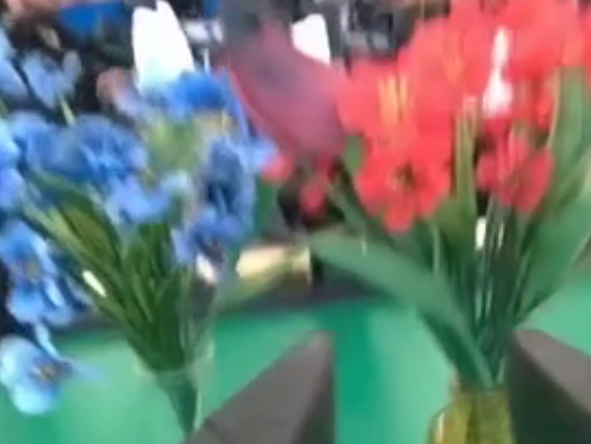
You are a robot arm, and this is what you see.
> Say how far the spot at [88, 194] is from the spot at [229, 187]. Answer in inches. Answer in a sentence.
Measured point to point, the spot at [88, 194] and the spot at [229, 187] are 2.4 in apart.
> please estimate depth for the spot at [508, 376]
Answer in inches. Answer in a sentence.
The spot at [508, 376] is at a depth of 3.9 in.
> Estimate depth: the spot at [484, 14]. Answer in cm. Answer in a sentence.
In this image, the depth of the spot at [484, 14] is roughly 26.9 cm.
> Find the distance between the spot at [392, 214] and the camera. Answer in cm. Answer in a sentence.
The spot at [392, 214] lies at roughly 25.5 cm from the camera.
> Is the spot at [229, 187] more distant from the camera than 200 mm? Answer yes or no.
Yes
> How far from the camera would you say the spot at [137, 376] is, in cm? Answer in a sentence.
In this image, the depth of the spot at [137, 376] is roughly 68.6 cm.
